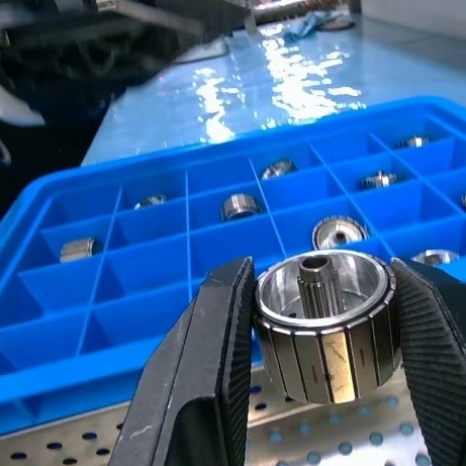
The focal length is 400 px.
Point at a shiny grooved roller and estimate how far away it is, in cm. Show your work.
Position in the image: (327, 319)
Edges: (321, 250), (332, 403)
Size in the image = √((332 - 321)² + (403 - 250)²) = 153 px
Physical size ≈ 3.3 cm
Depth = focal length × physical size / size in the image = 400 × 3.3 / 153 = 8.6 cm
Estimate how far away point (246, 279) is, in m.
0.09
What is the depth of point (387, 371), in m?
0.09
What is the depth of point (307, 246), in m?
0.28
